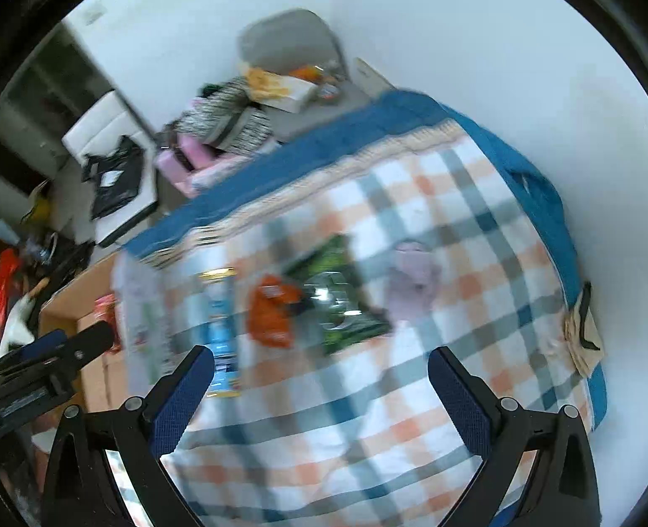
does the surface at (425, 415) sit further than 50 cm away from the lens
no
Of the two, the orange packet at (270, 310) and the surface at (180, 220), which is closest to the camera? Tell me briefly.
the orange packet at (270, 310)
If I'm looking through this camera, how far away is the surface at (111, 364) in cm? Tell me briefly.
33.8 cm from the camera.
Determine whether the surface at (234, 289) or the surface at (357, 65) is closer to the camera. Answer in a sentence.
The surface at (234, 289) is the nearer one.
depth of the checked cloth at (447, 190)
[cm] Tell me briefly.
About 34.2 cm from the camera.
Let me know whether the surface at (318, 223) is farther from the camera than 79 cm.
no
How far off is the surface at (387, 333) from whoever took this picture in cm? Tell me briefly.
Depth: 30.6 cm.
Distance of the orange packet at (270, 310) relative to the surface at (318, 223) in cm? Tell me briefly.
Roughly 13.7 cm in a straight line.
